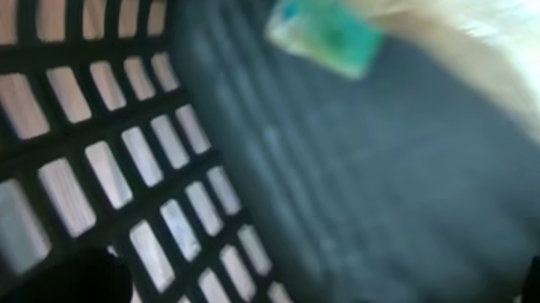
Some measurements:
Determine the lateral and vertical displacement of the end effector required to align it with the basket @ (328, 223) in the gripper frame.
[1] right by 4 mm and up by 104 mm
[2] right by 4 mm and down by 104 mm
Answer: [2]
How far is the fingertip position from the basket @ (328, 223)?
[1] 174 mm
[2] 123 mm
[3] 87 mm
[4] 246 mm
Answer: [1]
